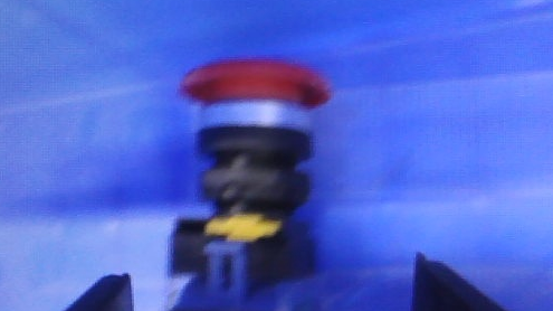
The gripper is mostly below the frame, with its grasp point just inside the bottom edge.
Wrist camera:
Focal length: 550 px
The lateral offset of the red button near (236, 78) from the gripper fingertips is 1 centimetre to the left.
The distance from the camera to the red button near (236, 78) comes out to 13 centimetres.
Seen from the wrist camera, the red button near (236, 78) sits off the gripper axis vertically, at 4 centimetres up.
